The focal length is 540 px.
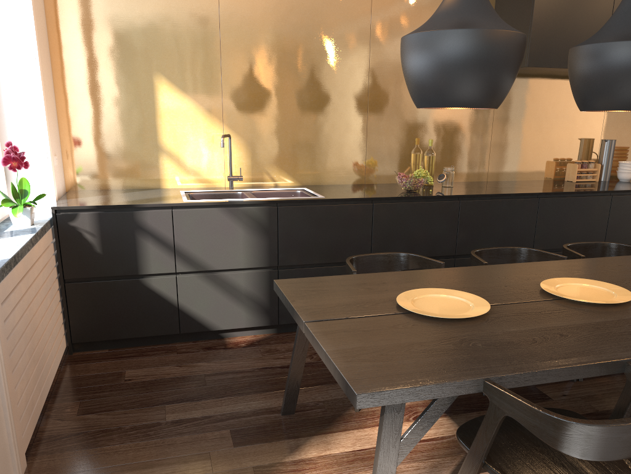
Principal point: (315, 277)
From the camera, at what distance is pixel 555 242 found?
13.1 feet

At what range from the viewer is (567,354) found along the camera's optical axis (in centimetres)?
169

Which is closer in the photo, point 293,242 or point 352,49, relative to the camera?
point 293,242

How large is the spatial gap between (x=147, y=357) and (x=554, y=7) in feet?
11.6

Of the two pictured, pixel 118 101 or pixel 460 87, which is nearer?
pixel 460 87

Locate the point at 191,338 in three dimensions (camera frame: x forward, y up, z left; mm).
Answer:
(3470, -385, 791)

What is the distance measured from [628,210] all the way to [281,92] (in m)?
2.73

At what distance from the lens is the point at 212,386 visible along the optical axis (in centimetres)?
290

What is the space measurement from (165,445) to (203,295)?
119 cm

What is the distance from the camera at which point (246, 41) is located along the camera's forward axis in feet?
12.1

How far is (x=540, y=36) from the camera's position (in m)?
3.76

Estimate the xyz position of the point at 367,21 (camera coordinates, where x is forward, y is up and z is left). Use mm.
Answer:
(3877, 1824, -371)

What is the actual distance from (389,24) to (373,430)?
291cm

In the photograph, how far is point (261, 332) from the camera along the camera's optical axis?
3592 millimetres

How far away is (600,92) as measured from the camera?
1.97 metres

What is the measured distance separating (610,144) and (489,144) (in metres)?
1.04

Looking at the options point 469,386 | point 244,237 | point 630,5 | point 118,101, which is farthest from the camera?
point 118,101

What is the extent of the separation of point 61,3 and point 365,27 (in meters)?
1.99

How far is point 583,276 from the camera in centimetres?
254

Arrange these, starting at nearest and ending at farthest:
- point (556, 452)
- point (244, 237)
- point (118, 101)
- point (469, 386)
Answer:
point (469, 386), point (556, 452), point (244, 237), point (118, 101)

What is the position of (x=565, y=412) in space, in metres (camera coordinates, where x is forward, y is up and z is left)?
(1.88, -0.46, -0.86)

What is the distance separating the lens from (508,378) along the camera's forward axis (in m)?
1.56

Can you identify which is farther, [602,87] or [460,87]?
[602,87]
